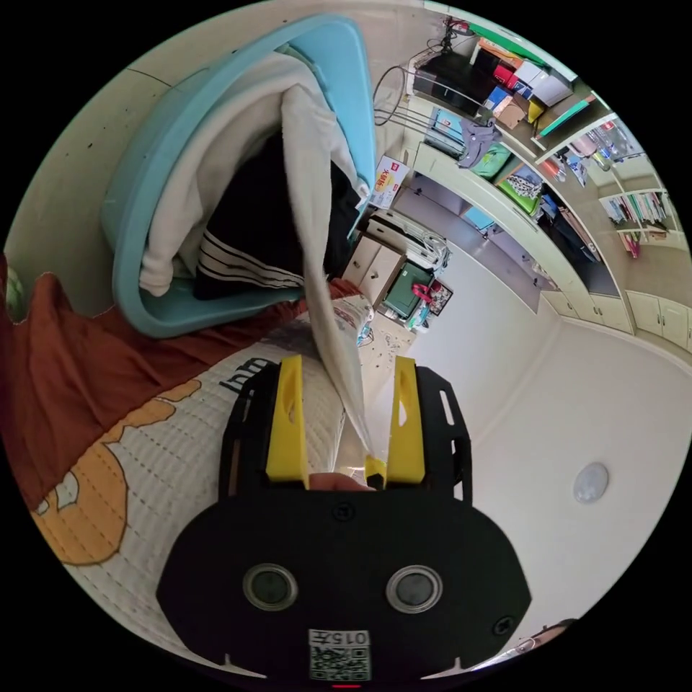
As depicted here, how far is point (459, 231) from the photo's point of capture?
5.653 ft

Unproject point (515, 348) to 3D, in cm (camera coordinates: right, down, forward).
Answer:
(210.5, -4.3, 206.3)

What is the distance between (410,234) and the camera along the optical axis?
4.994 feet

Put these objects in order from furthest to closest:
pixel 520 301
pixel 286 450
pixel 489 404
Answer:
pixel 489 404, pixel 520 301, pixel 286 450

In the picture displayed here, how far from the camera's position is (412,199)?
5.740 feet

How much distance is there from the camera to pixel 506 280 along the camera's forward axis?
1.81m

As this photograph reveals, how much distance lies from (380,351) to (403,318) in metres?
0.50

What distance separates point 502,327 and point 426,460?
2.69m

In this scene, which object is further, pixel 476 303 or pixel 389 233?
pixel 476 303

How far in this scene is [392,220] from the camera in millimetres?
1501

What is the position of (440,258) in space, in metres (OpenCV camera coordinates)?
(0.791, -0.825, 1.574)

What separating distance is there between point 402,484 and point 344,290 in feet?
5.26

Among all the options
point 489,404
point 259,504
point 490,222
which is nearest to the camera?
point 259,504

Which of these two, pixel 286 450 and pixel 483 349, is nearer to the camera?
pixel 286 450

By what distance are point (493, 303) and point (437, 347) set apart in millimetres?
866

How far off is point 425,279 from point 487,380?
1.57m

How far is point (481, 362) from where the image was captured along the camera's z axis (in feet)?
7.22

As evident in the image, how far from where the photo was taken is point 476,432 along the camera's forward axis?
2.48 metres

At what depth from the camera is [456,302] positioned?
2.08 metres

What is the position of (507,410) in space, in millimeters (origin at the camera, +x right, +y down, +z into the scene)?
(2140, 799, 2199)

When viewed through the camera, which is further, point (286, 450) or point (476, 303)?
point (476, 303)

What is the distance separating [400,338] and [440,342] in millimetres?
489

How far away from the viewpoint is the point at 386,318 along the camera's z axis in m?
2.19
